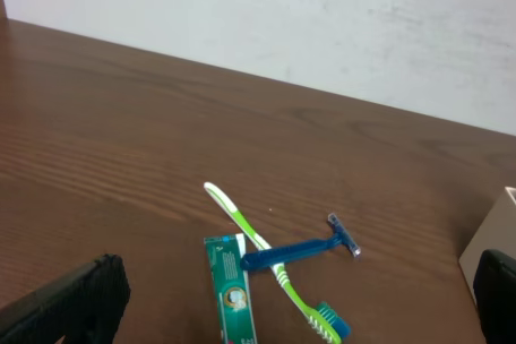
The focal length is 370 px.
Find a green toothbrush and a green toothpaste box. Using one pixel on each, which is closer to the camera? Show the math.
Green toothbrush: at (318, 321), depth ~ 25.5 cm
Green toothpaste box: at (225, 247), depth ~ 29.3 cm
Depths: 25.5 < 29.3
Closer: green toothbrush
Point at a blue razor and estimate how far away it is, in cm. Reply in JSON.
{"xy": [260, 259], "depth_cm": 28.5}
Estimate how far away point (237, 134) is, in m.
0.459
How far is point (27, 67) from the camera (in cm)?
50.2
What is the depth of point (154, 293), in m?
0.261
